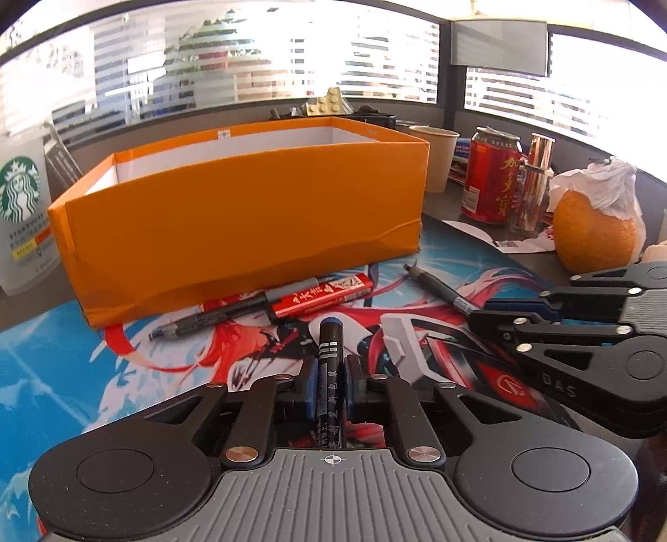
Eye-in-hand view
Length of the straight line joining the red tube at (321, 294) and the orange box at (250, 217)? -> roughly 7.1 centimetres
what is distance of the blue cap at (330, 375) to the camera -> roughly 12.3 centimetres
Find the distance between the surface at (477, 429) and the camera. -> roughly 6.5 centimetres
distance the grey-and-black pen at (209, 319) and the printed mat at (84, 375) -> roughly 10.4 centimetres
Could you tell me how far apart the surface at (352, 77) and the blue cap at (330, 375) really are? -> roughly 55.8 centimetres
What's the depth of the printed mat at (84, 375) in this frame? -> roughly 15.5 centimetres
